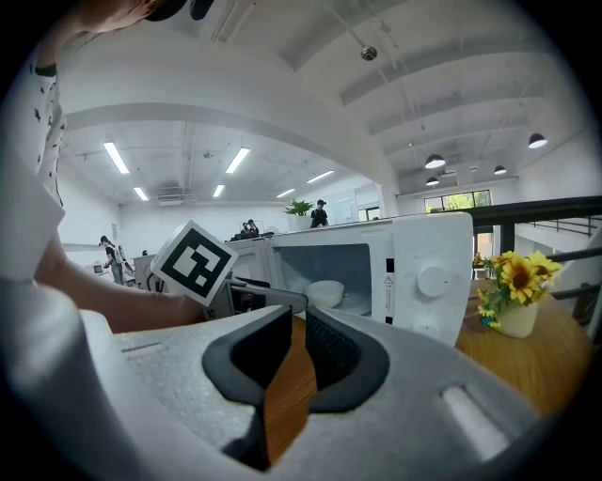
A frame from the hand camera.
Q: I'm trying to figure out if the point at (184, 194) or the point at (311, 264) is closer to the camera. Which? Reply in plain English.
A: The point at (311, 264) is nearer the lens.
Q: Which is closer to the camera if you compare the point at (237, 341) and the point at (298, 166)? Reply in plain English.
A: The point at (237, 341), by the look of it.
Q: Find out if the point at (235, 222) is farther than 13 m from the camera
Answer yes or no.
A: No.
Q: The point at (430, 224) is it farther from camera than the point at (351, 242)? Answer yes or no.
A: No.
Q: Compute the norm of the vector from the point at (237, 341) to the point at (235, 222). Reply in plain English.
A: ~5.882 m
